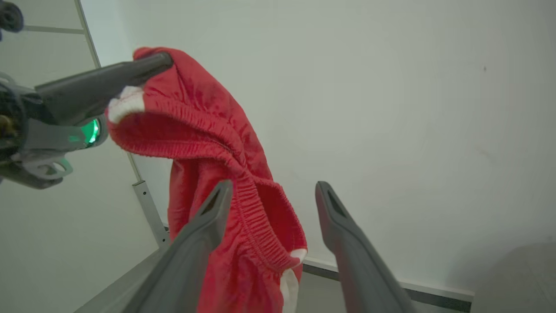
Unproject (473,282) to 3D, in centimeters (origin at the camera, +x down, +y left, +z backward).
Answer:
(26.5, -47.7, -49.1)

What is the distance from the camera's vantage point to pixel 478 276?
0.479m

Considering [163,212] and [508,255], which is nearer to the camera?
[508,255]

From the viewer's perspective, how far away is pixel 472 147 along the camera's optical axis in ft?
1.309

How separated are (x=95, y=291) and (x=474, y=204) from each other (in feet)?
3.566

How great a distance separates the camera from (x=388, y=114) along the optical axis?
450 millimetres

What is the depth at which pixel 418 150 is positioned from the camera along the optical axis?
17.60 inches

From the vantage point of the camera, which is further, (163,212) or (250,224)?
(163,212)

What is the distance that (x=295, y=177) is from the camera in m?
0.627

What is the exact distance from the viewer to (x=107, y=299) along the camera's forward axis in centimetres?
70.4

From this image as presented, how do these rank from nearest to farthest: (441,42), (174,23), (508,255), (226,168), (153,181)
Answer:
1. (226,168)
2. (441,42)
3. (508,255)
4. (174,23)
5. (153,181)

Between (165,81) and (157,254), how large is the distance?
0.885 meters

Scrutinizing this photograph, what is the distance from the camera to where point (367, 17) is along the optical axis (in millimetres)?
403

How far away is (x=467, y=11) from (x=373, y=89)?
0.185 metres

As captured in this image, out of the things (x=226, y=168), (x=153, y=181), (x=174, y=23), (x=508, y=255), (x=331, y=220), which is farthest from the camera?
(x=153, y=181)

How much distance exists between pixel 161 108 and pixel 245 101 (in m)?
0.526

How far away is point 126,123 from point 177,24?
0.682 metres

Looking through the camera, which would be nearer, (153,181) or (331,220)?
(331,220)

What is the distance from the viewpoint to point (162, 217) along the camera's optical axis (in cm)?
85.0

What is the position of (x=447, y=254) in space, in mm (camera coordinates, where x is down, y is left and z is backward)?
(198, -412, -498)

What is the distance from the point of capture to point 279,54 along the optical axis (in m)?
0.515

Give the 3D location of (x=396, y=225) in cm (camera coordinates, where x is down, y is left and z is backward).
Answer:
(13.4, -30.4, -53.3)

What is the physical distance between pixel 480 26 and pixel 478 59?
52 millimetres
